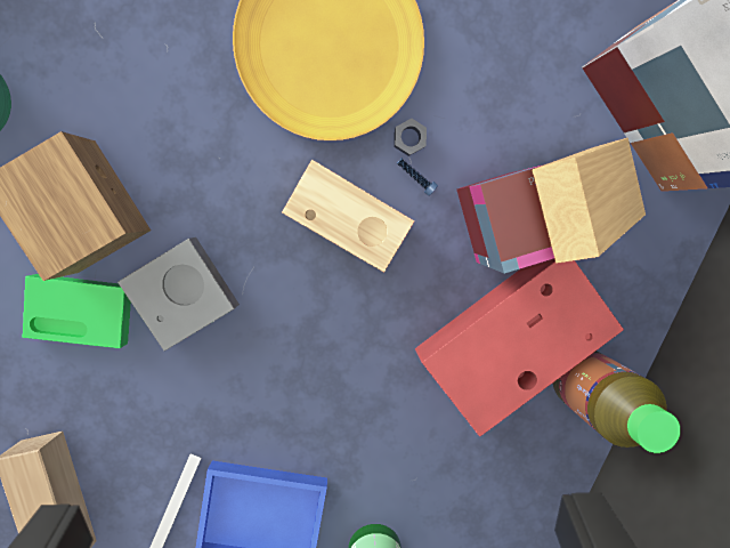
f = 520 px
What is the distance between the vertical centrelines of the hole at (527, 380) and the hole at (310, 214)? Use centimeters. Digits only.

22.3

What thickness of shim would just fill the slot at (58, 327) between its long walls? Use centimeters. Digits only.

1.4

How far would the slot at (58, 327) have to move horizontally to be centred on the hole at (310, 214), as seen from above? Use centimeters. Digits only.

23.4

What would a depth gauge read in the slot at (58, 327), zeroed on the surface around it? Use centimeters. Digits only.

0.7

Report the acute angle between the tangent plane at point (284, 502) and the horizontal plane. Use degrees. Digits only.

0

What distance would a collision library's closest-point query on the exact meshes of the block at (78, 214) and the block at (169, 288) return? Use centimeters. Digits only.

2.4

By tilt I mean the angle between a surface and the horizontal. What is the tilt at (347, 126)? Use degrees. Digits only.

22

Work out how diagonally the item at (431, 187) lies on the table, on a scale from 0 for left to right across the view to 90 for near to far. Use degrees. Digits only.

40

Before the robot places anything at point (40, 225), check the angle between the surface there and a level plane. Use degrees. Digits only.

0

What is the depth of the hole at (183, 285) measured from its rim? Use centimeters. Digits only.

0.4

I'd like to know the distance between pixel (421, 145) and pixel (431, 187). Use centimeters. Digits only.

3.6

